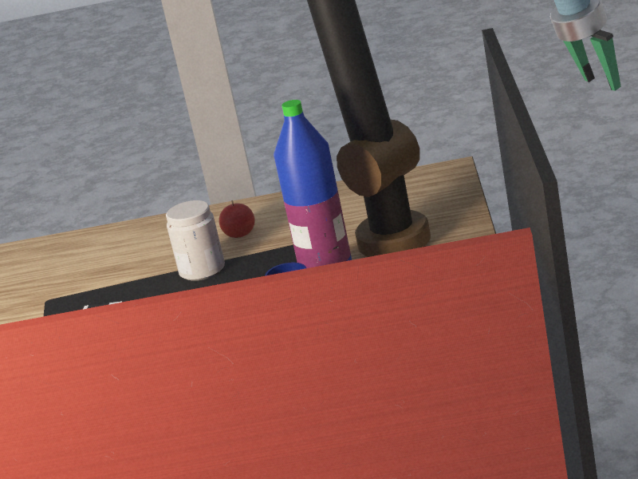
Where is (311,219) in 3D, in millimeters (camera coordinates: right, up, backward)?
(-12, 31, -2427)

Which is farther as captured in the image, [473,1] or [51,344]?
[473,1]

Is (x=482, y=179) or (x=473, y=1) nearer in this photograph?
(x=482, y=179)

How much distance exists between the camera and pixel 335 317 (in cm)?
199.2

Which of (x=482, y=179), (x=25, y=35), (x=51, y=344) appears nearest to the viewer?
(x=51, y=344)

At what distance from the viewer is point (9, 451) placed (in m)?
2.066

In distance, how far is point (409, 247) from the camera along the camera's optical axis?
2.536m

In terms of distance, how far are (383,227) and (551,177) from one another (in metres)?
0.457

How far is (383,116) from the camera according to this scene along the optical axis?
2.481 m

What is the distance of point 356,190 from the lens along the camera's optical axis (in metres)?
2.523

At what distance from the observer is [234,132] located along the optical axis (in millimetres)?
3991

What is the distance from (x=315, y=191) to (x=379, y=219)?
0.573 feet

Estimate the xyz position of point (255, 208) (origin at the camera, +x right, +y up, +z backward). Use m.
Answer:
(-0.117, 0.056, -2.836)

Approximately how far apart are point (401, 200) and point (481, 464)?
0.580m

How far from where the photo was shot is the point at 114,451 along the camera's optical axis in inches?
81.49

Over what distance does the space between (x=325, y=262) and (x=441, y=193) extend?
0.368 metres

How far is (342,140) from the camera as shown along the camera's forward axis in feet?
16.143
